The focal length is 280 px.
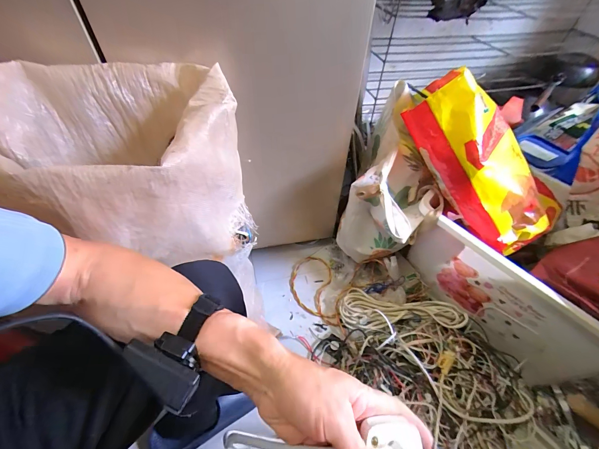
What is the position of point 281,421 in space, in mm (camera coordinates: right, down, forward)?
(-16, 174, 249)

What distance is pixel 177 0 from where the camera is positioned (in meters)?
0.285

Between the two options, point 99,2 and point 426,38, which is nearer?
point 99,2

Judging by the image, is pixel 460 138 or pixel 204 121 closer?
pixel 204 121

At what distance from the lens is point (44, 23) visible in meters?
0.427

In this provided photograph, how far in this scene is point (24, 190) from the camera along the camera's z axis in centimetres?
28.7

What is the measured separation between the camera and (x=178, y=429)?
2.008 ft

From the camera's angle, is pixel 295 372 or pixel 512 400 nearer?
pixel 295 372

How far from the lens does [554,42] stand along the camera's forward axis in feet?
4.908

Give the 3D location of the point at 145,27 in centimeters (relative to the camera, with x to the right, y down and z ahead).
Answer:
(-21.8, -27.8, 39.8)

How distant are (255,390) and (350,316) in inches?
22.95

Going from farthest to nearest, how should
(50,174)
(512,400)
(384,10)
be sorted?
(384,10), (512,400), (50,174)

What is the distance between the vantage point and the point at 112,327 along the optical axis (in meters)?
0.282

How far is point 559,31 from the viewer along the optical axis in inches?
57.81

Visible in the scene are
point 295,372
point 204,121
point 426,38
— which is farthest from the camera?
point 426,38

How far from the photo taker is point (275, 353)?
0.259 meters

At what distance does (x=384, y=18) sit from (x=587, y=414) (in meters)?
1.262

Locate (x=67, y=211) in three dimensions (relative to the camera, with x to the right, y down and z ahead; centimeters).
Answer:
(-25.0, -1.4, 30.5)

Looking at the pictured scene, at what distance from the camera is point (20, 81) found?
0.410 meters

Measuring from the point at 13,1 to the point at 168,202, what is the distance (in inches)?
15.35

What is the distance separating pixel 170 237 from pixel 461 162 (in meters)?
0.588

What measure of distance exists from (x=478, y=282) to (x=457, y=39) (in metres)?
1.272

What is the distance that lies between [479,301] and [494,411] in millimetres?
233
